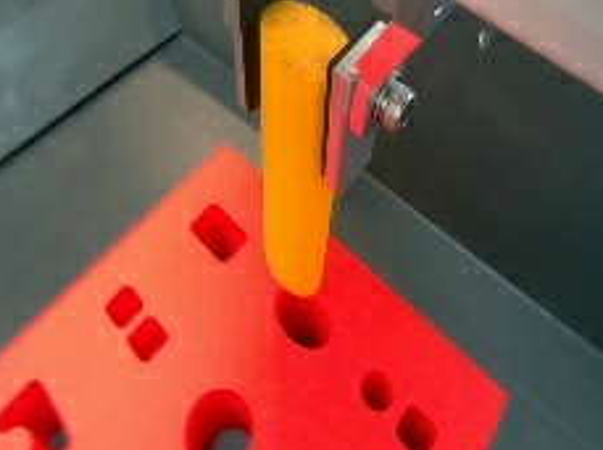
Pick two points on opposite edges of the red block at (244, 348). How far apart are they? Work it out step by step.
Physical size ≈ 26.3 cm
Edges: (6, 348), (454, 348)
Size in the image = 454 - 6 = 448 px
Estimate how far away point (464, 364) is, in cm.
23.2
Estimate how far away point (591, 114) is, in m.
0.239
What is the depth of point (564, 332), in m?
0.292
